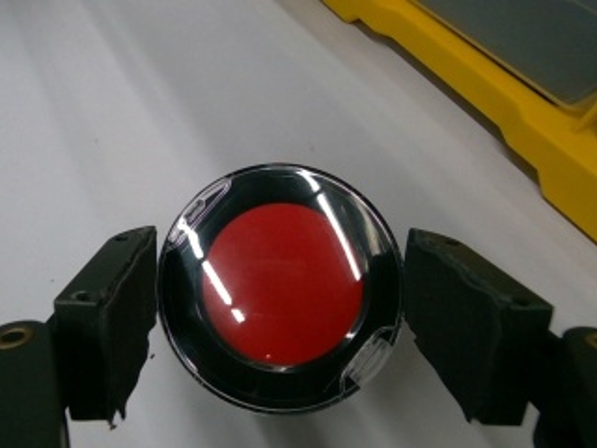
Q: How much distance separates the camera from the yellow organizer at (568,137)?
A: 6.2 inches
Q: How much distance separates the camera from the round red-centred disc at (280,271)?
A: 3.4 inches
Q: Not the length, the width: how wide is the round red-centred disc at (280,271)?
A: 1.3 inches
